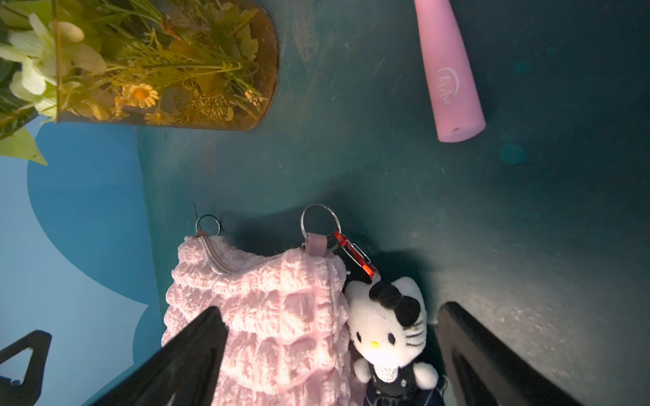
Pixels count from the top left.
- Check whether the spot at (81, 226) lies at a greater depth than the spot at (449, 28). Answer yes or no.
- Yes.
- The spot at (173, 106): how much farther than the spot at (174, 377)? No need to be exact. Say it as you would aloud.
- Fifteen centimetres.
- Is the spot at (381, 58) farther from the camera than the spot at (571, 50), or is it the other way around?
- The spot at (381, 58).
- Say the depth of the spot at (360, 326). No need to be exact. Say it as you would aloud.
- Sixteen centimetres.
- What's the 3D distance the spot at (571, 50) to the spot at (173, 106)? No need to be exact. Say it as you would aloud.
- Twenty-nine centimetres.
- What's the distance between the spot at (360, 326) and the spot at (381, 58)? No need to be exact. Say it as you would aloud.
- Nineteen centimetres.
